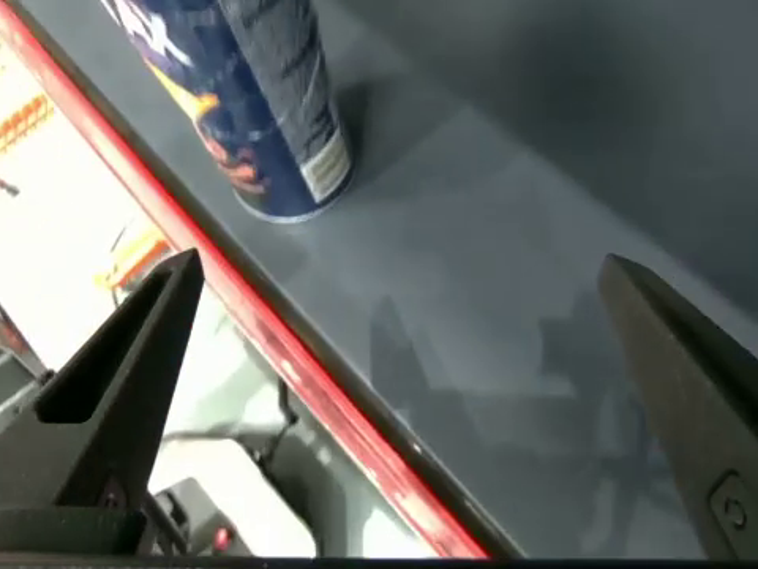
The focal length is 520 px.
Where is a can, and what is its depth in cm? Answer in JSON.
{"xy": [231, 52], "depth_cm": 17.1}
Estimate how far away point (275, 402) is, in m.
1.15
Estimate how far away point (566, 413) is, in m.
0.23
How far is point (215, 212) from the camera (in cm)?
28.1
